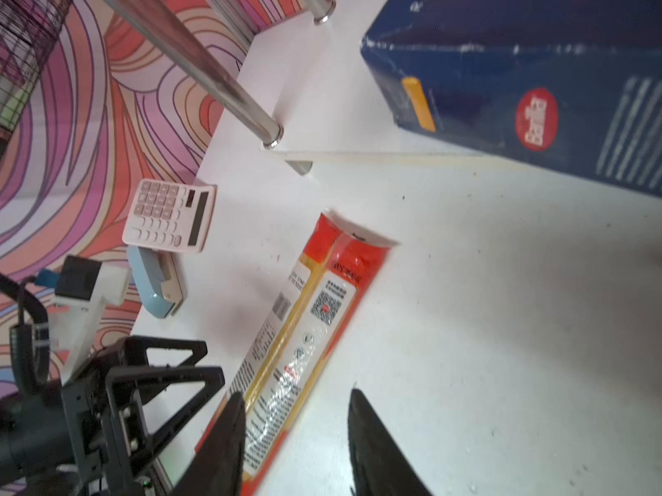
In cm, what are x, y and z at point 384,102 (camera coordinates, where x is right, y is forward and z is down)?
(4.4, 24.8, -11.8)

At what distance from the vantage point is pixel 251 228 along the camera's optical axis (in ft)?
1.282

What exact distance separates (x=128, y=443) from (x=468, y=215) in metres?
0.295

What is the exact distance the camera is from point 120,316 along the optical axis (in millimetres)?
518

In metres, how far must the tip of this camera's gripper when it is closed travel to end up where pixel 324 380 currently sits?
0.187

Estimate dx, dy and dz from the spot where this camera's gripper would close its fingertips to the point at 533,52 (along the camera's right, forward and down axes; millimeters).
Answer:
(92, 26, -121)

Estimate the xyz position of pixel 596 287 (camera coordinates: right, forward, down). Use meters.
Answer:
(0.162, 0.199, 0.023)

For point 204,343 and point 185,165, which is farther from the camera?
point 185,165

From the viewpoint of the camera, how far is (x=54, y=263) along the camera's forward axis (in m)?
0.425

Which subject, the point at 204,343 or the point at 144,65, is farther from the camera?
the point at 144,65

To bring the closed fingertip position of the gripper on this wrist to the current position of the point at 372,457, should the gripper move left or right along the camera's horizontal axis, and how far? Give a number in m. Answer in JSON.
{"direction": "right", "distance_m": 0.025}

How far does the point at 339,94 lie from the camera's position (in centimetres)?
28.1

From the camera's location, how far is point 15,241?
382 mm

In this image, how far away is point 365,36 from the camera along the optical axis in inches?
6.75

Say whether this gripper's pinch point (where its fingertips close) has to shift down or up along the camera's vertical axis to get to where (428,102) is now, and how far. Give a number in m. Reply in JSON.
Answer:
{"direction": "up", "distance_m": 0.131}

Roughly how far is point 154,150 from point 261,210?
1.037 ft

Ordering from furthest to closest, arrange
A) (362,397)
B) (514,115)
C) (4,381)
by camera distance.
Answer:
(4,381) > (514,115) > (362,397)

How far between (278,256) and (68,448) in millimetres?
243

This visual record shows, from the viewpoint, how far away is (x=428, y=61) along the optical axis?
15.0 centimetres

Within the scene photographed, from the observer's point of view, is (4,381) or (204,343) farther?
(4,381)

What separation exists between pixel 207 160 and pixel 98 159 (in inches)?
7.42

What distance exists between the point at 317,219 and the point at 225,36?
530 millimetres

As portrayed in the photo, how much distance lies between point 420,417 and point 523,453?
5.9cm

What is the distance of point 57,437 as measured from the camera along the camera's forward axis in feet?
0.551

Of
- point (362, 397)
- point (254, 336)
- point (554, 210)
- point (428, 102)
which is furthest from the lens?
point (254, 336)

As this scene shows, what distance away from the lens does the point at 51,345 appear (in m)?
0.180

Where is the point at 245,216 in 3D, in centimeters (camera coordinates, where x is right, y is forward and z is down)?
(-13.1, 40.5, -4.5)
